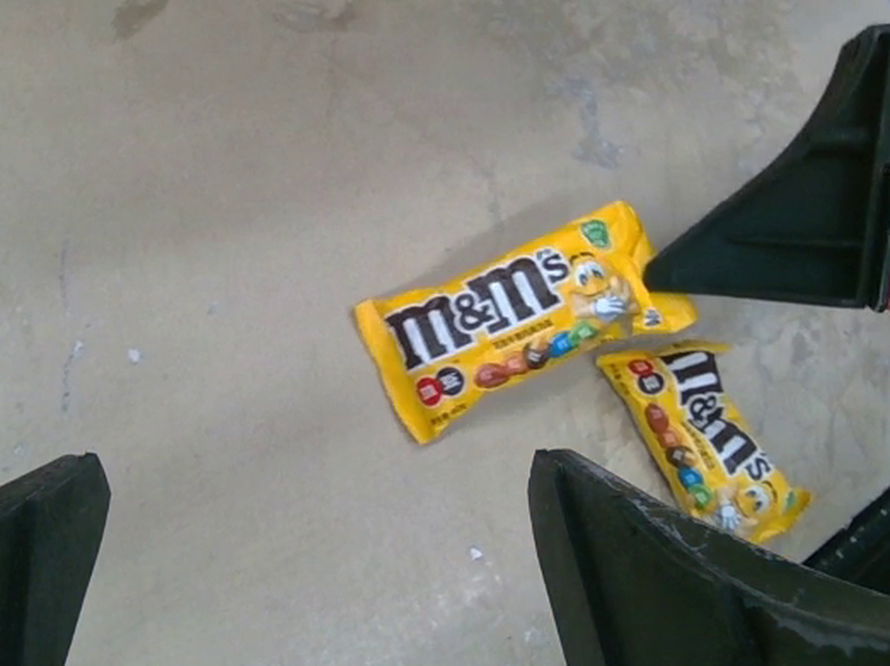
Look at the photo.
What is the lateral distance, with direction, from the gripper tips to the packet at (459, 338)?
right by 5.1 cm
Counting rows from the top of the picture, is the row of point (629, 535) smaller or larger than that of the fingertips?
larger
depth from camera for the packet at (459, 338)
31.1 cm
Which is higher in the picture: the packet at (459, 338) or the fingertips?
the packet at (459, 338)
